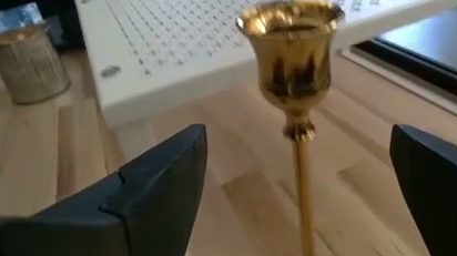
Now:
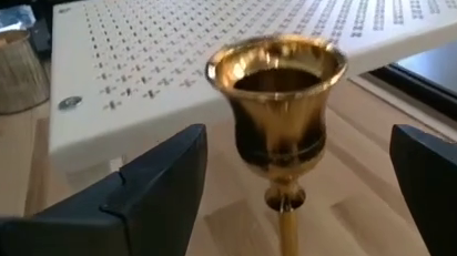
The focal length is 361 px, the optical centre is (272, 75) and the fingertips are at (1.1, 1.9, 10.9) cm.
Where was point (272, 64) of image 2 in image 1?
[287, 21]
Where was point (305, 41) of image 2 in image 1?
[312, 2]
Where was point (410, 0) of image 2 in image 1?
out of view
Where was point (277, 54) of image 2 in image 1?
[290, 13]
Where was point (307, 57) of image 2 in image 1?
[314, 13]
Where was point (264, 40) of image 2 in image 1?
[279, 3]
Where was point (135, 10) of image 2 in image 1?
out of view
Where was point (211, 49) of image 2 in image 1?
[227, 27]
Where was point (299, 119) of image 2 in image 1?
[310, 55]
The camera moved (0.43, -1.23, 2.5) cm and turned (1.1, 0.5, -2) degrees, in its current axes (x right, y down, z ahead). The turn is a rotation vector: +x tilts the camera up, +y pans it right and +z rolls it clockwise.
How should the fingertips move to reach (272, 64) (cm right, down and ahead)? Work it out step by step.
Same point in image 1: (287, 21)
Lens distortion: small
Without the rotation = (287, 21) rotated by (-1.1, -0.5, 2) degrees = (286, 29)
Disparity in y = 29 - 64 = -35 px
Pixels from centre = 29 - 75 = -46 px
Depth = (focal length * move down - pixels from centre * move ahead) / disparity = (361 * (-1.23) - (-46) * 2.5) / (-35) = (-444.03 - (-115)) / (-35) = -329.03 / (-35) = 9.4 cm
Right of the camera = (x - centre x) * depth / focal length = (272 - 272) * 9.4 / 361 = 0.0 cm
Down from the camera = (y - centre y) * depth / focal length = (64 - 75) * 9.4 / 361 = -0.3 cm
From the fingertips = (right, down, depth) - fingertips = (0.0, -0.3, 9.4) - (1.1, 1.9, 10.9) = (-1.1, -2.2, -1.5) cm
Between the fingers? no
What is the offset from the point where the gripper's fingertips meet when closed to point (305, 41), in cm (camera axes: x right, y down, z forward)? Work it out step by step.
Same point in image 1: (312, 2)
Lens distortion: small
Without the rotation = (312, 2) rotated by (-1.1, -0.5, 2) degrees = (311, 11)
Disparity in y = 11 - 41 = -30 px
Pixels from centre = 11 - 75 = -64 px
Depth = (focal length * move down - pixels from centre * move ahead) / disparity = (361 * (-1.23) - (-64) * 2.5) / (-30) = (-444.03 - (-160)) / (-30) = -284.03 / (-30) = 9.5 cm
Right of the camera = (x - centre x) * depth / focal length = (305 - 272) * 9.5 / 361 = 0.9 cm
Down from the camera = (y - centre y) * depth / focal length = (41 - 75) * 9.5 / 361 = -0.9 cm
From the fingertips = (right, down, depth) - fingertips = (0.9, -0.9, 9.5) - (1.1, 1.9, 10.9) = (-0.2, -2.8, -1.4) cm
Between the fingers? no
